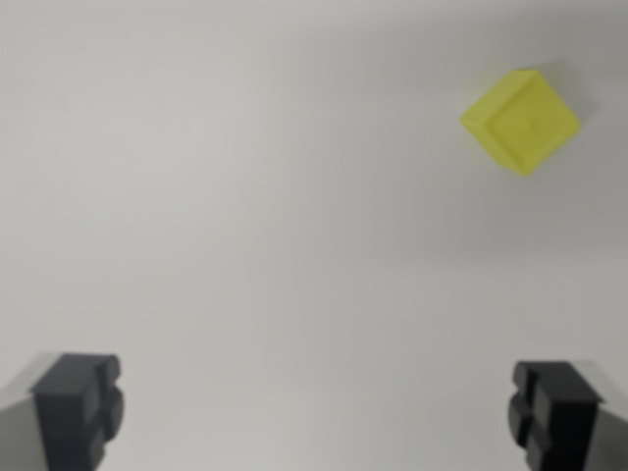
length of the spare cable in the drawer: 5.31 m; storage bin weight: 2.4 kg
How far apart, point to point, are the yellow cube at pixel [521, 122] and the tabletop at pixel [255, 216] (cm)? Just the number.
Answer: 22.9
Tell me the distance between the camera and the spot at pixel [515, 299]. Give it in cm. Just the number.
Answer: 45.8
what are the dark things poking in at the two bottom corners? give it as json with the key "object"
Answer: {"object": "gripper fingers"}
depth from camera for the tabletop at pixel [255, 216]
Give it in cm. Just the number.
Answer: 44.3
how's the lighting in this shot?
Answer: soft and a bit dim, with faint shadows
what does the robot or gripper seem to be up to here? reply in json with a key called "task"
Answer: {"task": "probably moving in to pick something up, with the gripper open and empty"}
Which lies at the greater depth: the yellow cube at pixel [521, 122] or the spot at pixel [440, 421]?
Answer: spot at pixel [440, 421]
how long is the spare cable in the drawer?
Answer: 5.31 m
